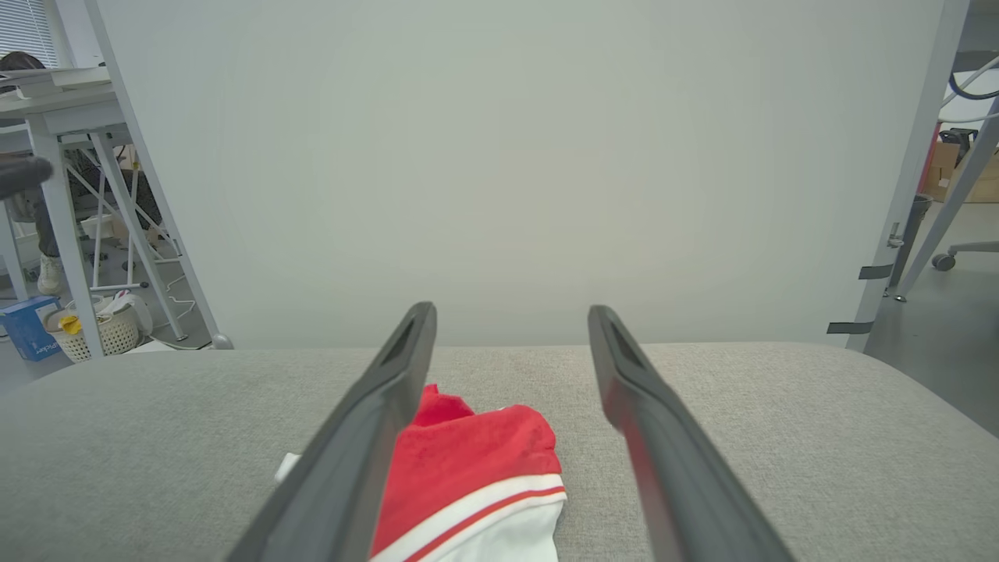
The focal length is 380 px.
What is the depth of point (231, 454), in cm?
29.5
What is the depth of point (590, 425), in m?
0.307
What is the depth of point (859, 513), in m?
0.225
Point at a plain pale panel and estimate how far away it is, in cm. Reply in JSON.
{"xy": [507, 157], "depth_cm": 52.5}
